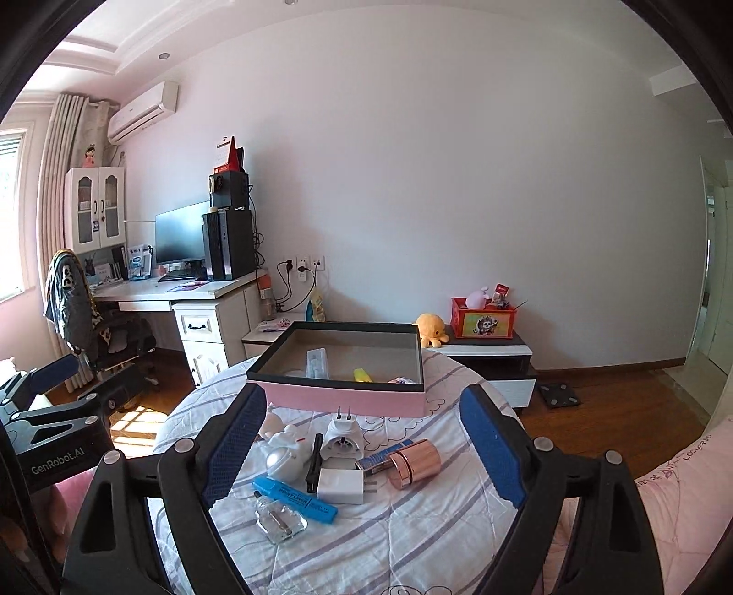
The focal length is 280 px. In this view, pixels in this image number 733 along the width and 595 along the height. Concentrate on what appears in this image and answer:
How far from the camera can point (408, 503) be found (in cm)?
25.3

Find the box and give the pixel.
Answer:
[339,403]

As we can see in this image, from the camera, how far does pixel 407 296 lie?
1.599 metres

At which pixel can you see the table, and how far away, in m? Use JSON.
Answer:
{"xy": [412, 527], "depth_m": 0.221}

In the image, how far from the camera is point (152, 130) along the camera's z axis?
1464 millimetres

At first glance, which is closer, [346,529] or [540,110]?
[346,529]

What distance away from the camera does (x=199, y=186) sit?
156.0cm

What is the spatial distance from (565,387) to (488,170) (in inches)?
57.15

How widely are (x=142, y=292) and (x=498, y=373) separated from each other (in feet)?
6.651

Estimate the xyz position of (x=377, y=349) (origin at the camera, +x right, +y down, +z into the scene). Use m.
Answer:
(0.036, 0.079, 0.615)

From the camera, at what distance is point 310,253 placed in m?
1.598

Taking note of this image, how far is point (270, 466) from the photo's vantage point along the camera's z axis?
0.903ft

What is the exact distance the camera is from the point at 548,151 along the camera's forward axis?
120.9cm

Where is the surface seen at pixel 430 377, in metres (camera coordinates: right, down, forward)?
(0.128, 0.118, 0.504)

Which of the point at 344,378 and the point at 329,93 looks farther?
the point at 329,93

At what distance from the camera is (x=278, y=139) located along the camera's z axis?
1.415m

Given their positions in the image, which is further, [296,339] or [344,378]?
[296,339]

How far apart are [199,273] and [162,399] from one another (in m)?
0.893

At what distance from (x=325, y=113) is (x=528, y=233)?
1.374 meters
